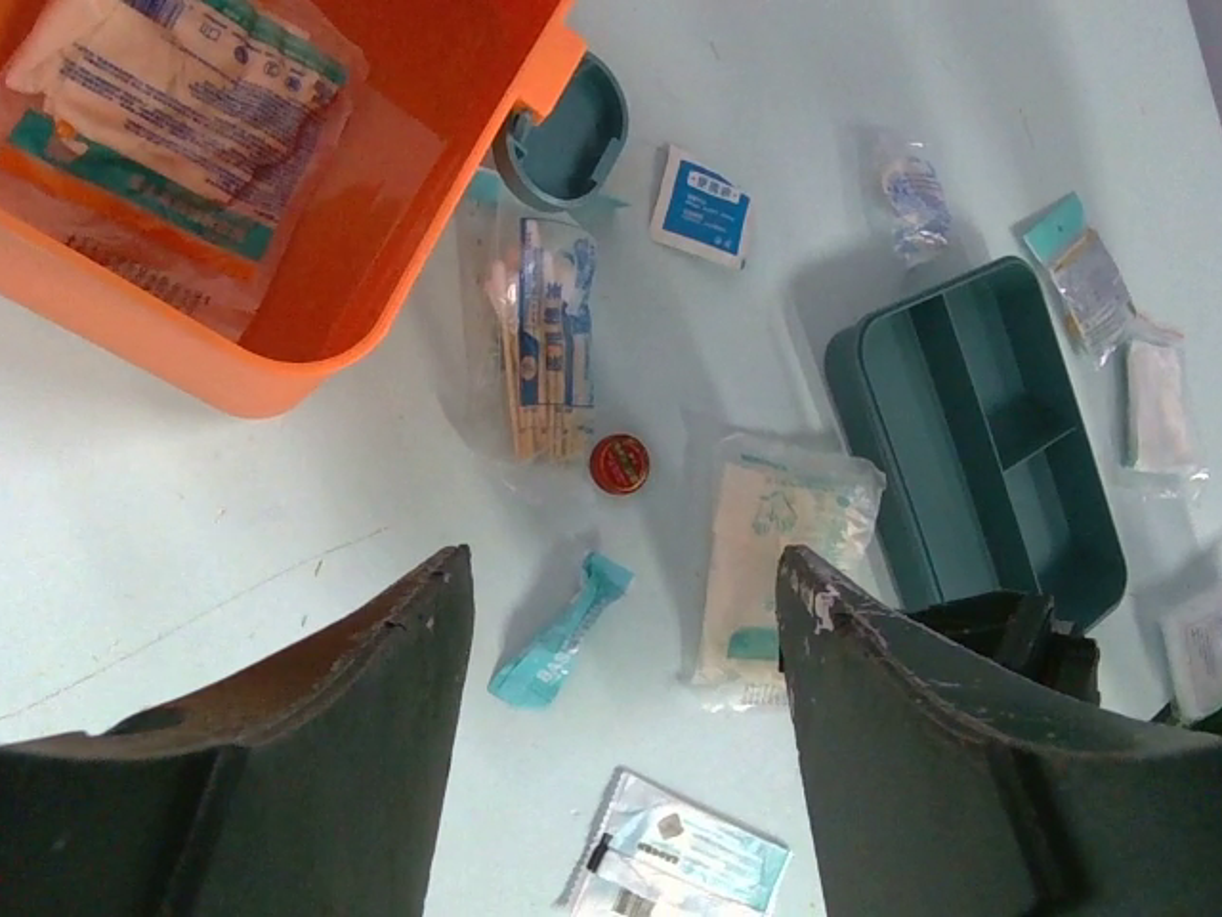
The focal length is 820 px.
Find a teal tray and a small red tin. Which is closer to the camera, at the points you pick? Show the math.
Teal tray: pixel (1075, 574), depth ≈ 49.7 cm
Small red tin: pixel (617, 463), depth ≈ 35.0 cm
Compare the depths: 35.0 < 49.7
Closer: small red tin
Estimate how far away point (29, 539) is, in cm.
25.5
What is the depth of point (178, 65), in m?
0.27
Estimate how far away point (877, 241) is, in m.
0.45
